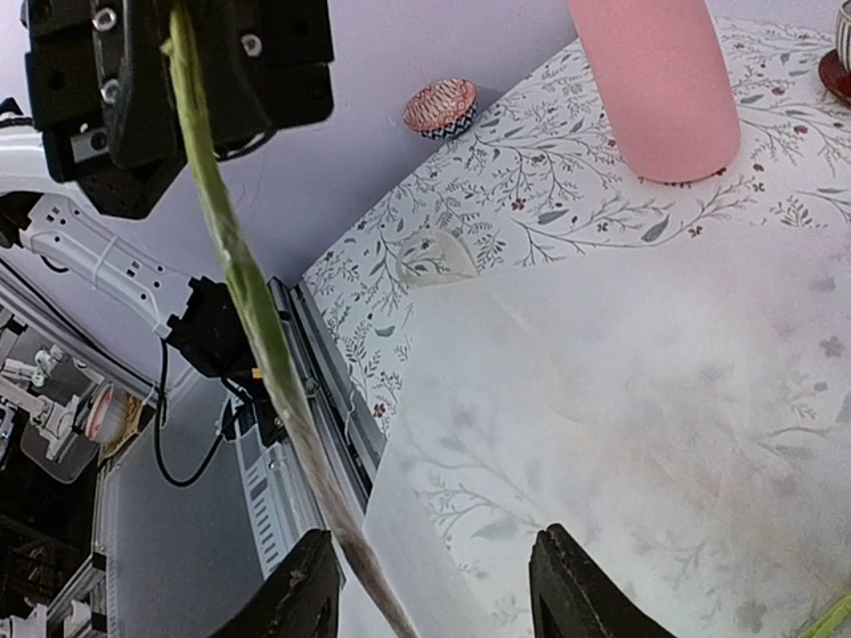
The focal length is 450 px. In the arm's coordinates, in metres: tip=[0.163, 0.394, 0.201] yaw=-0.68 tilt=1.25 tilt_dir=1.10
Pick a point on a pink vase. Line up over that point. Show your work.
Pink vase: at (652, 49)
Going straight down, the gripper lands at: (610, 596)
Gap right in the picture ≈ 0.163 m
Gap up in the picture ≈ 0.287 m
Picture right, in the arm's axes = (cos(yaw), sin(yaw)) = (cos(-0.68), sin(-0.68)) = (0.778, -0.629)
Picture up, in the arm's axes = (-sin(yaw), cos(yaw)) = (0.629, 0.778)
Move = gap right × picture right + gap up × picture up = 0.163 × (0.778, -0.629) + 0.287 × (0.629, 0.778) = (0.307, 0.121) m
Goal = tip + move = (0.163, 0.394) + (0.307, 0.121) = (0.470, 0.515) m
Distance to move = √(0.307² + 0.121²) = 0.330 m
Lined up to begin with (within 0.02 m)? 0.330 ≥ 0.02, so no
